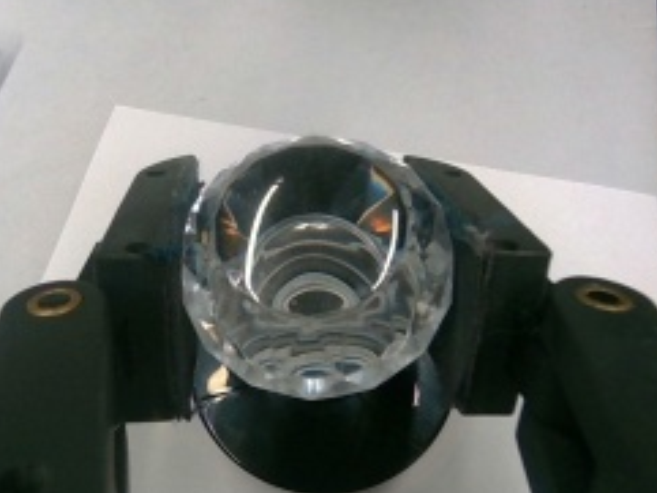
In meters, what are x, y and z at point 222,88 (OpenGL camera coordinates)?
(-0.029, 0.043, -0.161)

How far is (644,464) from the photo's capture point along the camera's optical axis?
0.056 meters

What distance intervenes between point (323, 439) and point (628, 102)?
122 mm

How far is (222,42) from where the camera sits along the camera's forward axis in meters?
0.167

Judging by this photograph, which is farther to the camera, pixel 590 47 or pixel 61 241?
pixel 590 47

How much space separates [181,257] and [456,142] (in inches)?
3.69

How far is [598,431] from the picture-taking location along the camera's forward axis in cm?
6.5

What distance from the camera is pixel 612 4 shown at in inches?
6.90

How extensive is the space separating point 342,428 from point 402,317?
2.5cm

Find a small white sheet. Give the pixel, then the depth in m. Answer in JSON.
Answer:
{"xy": [609, 243], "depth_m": 0.144}

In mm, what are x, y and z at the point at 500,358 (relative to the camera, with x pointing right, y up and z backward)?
(24, -16, -88)

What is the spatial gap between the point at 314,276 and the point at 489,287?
0.94 inches

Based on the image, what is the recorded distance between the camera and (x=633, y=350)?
7.1cm

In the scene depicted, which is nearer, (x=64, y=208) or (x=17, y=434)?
(x=17, y=434)

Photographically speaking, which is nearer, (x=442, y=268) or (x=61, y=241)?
(x=442, y=268)

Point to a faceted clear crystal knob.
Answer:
(317, 260)

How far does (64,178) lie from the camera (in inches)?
5.84

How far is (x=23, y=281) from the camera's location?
0.447ft

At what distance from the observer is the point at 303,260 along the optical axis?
0.086m
